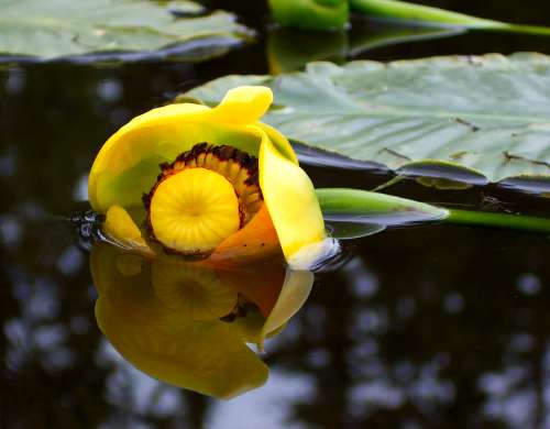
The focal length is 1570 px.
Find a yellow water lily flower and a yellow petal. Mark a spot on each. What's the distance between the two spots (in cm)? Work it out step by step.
Yellow water lily flower: pixel (207, 183), depth ≈ 32.7 cm
Yellow petal: pixel (167, 142), depth ≈ 34.1 cm
Offset across the image ≈ 1.3 cm
Depth offset = 34.1 − 32.7 = 1.4 cm
Total distance = √(offset across the image² + depth offset²) = √(1.3² + 1.4²) = 1.9 cm
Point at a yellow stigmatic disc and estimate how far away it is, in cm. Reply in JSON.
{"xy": [194, 210], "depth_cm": 32.9}
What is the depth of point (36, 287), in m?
0.34
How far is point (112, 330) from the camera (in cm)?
31.6
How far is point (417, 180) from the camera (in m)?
0.38
